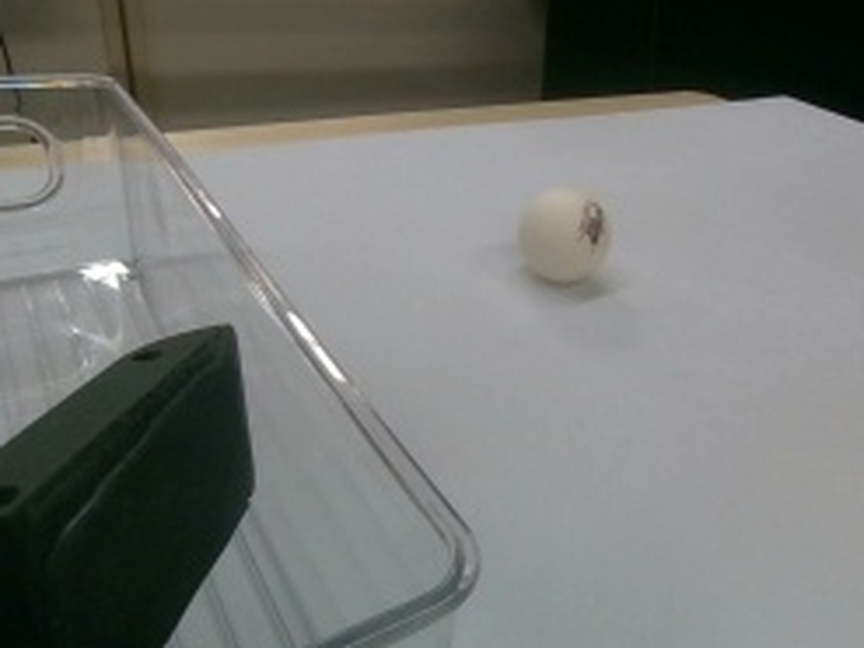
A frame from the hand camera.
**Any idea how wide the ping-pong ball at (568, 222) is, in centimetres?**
4

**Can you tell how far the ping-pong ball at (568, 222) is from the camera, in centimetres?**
31

